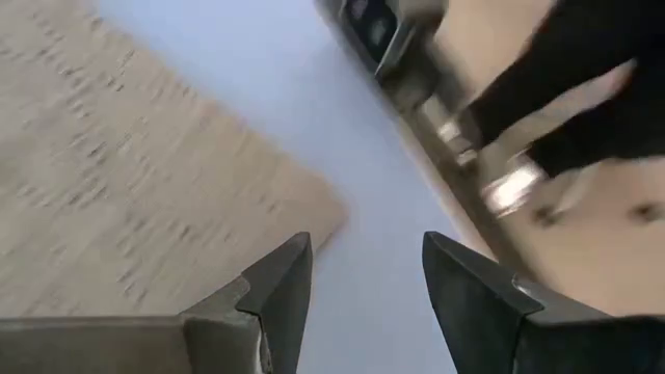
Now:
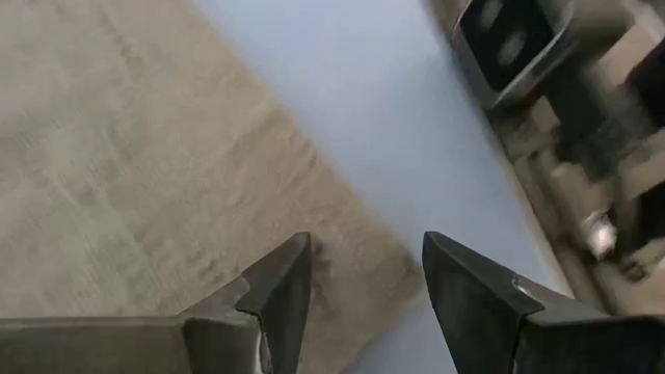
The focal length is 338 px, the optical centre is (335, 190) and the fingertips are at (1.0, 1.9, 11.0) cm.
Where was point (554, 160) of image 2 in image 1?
[429, 107]
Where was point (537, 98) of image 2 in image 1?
[405, 65]
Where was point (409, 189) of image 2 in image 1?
[329, 146]
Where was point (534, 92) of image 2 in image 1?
[402, 62]
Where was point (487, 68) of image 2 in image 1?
[368, 46]
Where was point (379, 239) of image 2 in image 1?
[315, 183]
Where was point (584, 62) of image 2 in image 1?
[425, 39]
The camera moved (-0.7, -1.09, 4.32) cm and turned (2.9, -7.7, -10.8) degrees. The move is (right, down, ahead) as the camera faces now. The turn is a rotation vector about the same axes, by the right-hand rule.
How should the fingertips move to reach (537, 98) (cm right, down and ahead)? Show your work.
In image 1: (405, 65)
Lens distortion: small
With the camera's turn undone = (405, 65) rotated by (-2.9, 7.7, 10.8) degrees = (474, 99)
Disparity in x = 474 - 537 = -63 px
Pixels from centre = 474 - 335 = 139 px
Depth = (focal length · move right - pixels from centre · move ahead) / disparity = (338 · (-0.7) - 139 · 4.32) / (-63) = (-236.6 - 600.48) / (-63) = -837.08 / (-63) = 13.3 cm
Right of the camera ≈ 8.1 cm
Down from the camera ≈ -3.7 cm
From the fingertips = (right, down, depth) - fingertips = (8.1, -3.7, 13.3) - (1.0, 1.9, 11.0) = (7.1, -5.6, 2.3) cm
Between the fingers? no
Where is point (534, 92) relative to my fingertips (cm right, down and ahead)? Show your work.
In image 1: (402, 62)
Lens distortion: small
With the camera's turn undone = (402, 62) rotated by (-2.9, 7.7, 10.8) degrees = (471, 96)
Disparity in x = 471 - 534 = -63 px
Pixels from centre = 471 - 335 = 136 px
Depth = (focal length · move right - pixels from centre · move ahead) / disparity = (338 · (-0.7) - 136 · 4.32) / (-63) = (-236.6 - 587.52) / (-63) = -824.12 / (-63) = 13.1 cm
Right of the camera = (x - centre x) · depth / focal length = (534 - 335) · 13.1 / 338 = 7.7 cm
Down from the camera = (y - centre y) · depth / focal length = (92 - 190) · 13.1 / 338 = -3.8 cm
From the fingertips = (right, down, depth) - fingertips = (7.7, -3.8, 13.1) - (1.0, 1.9, 11.0) = (6.7, -5.7, 2.1) cm
Between the fingers? no
